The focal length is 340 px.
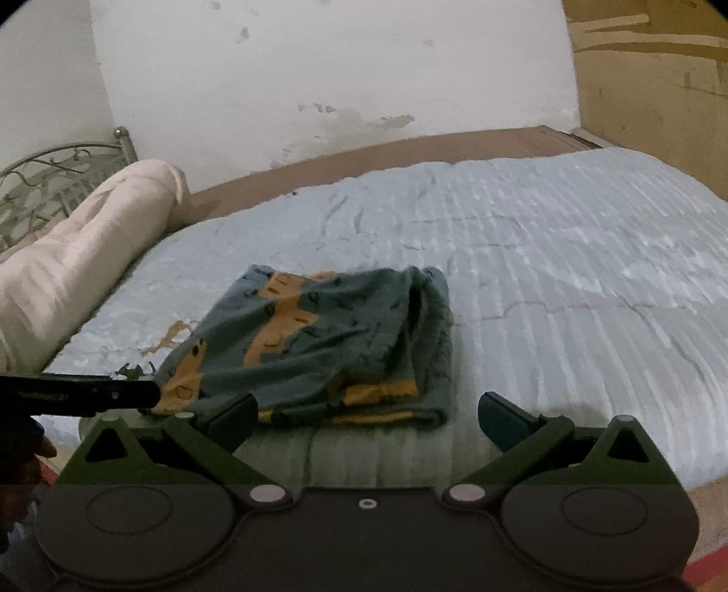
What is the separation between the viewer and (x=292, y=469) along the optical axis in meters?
0.163

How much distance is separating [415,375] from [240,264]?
1.260 feet

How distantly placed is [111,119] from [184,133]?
58.8cm

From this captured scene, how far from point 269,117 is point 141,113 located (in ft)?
2.712

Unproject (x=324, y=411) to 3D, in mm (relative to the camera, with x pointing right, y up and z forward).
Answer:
(-24, -53, 179)

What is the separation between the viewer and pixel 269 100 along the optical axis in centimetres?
127.8

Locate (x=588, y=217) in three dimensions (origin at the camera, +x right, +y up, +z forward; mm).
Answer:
(277, 121, 350)

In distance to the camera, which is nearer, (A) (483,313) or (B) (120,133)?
(A) (483,313)

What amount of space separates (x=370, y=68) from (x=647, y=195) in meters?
1.217

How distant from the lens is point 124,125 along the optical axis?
4.507ft

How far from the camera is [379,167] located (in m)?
0.971

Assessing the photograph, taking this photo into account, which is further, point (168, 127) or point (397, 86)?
point (168, 127)

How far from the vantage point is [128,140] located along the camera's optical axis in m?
1.413

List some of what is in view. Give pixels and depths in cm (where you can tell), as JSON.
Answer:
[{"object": "cream rolled bolster", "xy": [77, 269], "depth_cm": 48.9}, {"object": "metal headboard", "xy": [49, 181]}]

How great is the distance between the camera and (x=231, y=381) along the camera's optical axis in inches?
8.59

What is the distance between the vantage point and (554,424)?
8.1 cm

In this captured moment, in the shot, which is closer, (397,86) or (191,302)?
(191,302)

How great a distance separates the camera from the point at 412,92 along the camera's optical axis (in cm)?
118.5
